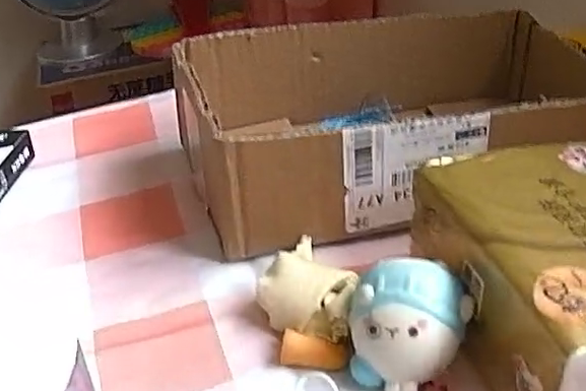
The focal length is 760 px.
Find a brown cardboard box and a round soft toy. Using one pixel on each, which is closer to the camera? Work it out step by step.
Brown cardboard box: pixel (462, 82), depth ≈ 49.3 cm
Round soft toy: pixel (411, 307), depth ≈ 28.4 cm
Depths: 28.4 < 49.3
Answer: round soft toy
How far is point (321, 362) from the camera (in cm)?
30.8
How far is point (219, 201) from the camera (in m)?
0.350
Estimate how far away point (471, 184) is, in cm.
31.5
